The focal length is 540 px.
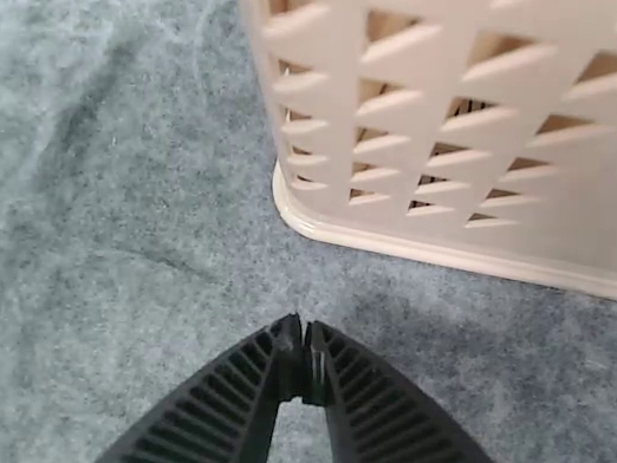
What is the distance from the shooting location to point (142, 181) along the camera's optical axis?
0.173 m

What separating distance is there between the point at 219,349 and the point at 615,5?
127 mm

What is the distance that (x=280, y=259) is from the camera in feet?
0.537

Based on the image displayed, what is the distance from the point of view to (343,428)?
9.3cm

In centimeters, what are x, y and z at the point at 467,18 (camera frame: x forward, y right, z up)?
(7.0, 2.1, 2.8)

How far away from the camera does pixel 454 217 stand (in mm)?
134

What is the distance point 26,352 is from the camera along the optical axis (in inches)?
6.14

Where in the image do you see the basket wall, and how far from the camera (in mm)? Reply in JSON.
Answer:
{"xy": [486, 139], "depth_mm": 95}

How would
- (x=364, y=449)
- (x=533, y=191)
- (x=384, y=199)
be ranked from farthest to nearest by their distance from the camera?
(x=384, y=199)
(x=533, y=191)
(x=364, y=449)

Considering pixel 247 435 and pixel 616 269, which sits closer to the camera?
pixel 247 435

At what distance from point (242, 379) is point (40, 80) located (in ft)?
0.445

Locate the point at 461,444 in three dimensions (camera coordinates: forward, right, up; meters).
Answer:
(0.087, 0.025, -0.035)

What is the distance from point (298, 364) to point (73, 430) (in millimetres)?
74

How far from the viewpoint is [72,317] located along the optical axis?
0.159 metres

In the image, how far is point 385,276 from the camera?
0.529ft

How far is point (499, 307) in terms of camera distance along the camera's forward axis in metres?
0.157

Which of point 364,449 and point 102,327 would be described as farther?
point 102,327

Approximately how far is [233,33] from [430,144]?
0.371 ft
